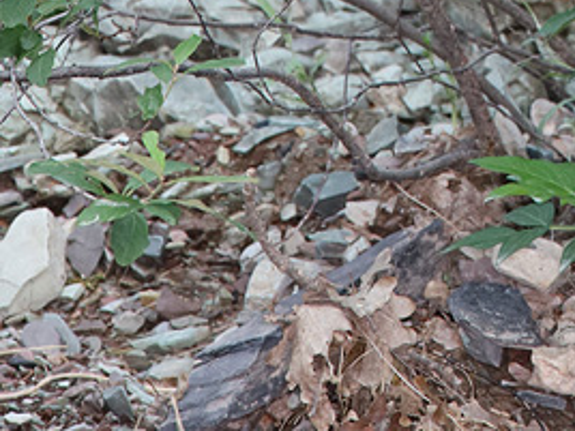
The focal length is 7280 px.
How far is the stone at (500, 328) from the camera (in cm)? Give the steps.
Endpoints: (461, 284), (497, 366)
True span ≈ 3.2 cm
Span in pixels = √((497 − 461)² + (366 − 284)²) = 90 px
Depth = focal length × true span / span in pixels = 7280 × 3.2 / 90 = 258.8 cm
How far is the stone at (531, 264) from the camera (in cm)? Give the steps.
Endpoints: (495, 267), (568, 267)
True span ≈ 2.7 cm
Span in pixels = 568 − 495 = 73 px
Depth = focal length × true span / span in pixels = 7280 × 2.7 / 73 = 269.3 cm
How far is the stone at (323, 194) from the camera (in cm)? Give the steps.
Endpoints: (296, 188), (356, 188)
True span ≈ 2.2 cm
Span in pixels = 356 − 296 = 60 px
Depth = focal length × true span / span in pixels = 7280 × 2.2 / 60 = 266.9 cm
